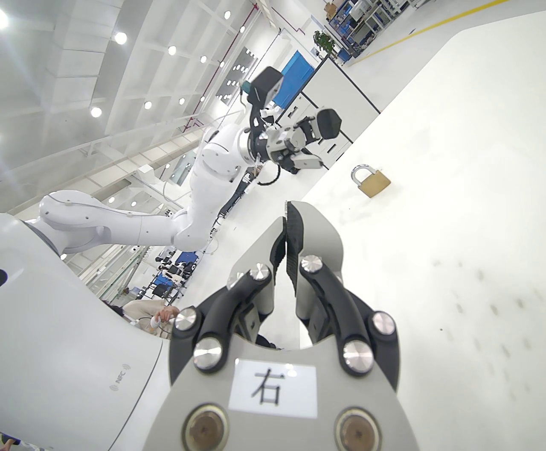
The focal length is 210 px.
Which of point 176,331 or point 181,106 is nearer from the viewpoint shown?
point 176,331

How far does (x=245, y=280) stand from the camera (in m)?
0.081

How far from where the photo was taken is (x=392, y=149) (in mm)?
380

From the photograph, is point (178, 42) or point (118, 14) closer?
point (118, 14)

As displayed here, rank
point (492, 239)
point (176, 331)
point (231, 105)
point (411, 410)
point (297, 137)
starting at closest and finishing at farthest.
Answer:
point (176, 331) < point (411, 410) < point (492, 239) < point (297, 137) < point (231, 105)

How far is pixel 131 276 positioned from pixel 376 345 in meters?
5.963

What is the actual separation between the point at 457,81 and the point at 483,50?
6.2 cm

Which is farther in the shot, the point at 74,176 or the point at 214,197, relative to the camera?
the point at 74,176

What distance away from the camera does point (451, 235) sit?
196mm

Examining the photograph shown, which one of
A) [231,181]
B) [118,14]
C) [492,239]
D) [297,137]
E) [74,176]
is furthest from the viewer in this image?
[74,176]

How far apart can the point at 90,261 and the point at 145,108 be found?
12.008ft

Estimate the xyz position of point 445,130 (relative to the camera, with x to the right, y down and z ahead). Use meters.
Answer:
(0.241, -0.119, 0.287)

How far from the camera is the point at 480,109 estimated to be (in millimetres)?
249

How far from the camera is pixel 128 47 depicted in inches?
117.33

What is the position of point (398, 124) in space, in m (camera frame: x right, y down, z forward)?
(0.248, -0.181, 0.413)

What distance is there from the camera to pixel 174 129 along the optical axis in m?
5.416

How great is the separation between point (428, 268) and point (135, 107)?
17.255 feet

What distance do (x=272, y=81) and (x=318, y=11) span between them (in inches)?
229.38

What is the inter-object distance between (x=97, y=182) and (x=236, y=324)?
5142mm

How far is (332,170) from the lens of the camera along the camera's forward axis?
59.0 centimetres

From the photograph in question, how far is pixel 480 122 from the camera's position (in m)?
0.240

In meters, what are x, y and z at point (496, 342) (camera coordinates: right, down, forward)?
(0.147, 0.087, 0.124)

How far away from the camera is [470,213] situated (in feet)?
0.627
